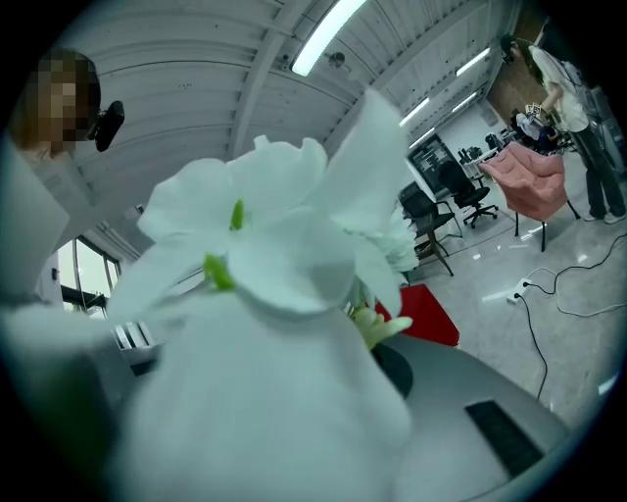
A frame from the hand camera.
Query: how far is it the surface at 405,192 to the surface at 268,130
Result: 15.3 feet
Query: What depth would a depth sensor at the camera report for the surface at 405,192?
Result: 14.7 feet
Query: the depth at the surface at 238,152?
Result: 5.4 feet
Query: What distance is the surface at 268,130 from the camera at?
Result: 5.9 feet
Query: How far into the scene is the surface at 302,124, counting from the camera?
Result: 6.5 feet
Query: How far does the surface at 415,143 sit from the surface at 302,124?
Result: 15.7 feet
